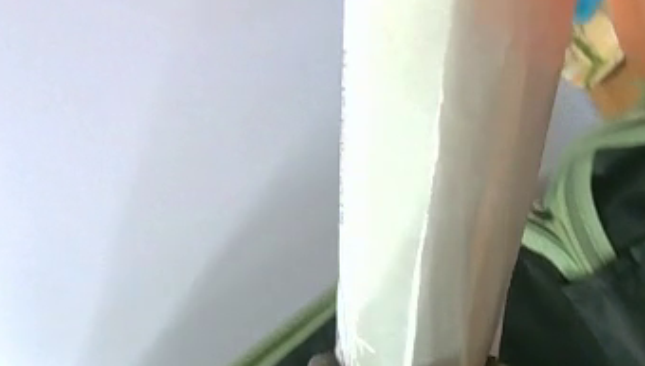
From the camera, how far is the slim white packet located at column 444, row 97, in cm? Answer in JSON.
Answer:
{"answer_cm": 9.9}
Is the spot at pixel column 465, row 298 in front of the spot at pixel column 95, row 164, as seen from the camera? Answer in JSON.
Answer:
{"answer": true}
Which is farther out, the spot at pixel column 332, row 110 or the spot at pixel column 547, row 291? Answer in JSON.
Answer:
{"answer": "spot at pixel column 332, row 110"}
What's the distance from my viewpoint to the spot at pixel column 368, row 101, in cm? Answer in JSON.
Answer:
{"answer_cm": 10.5}
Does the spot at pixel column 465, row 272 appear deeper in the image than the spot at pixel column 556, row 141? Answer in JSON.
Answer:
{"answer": false}
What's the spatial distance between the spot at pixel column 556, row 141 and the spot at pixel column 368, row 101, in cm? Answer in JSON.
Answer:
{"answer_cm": 51.1}
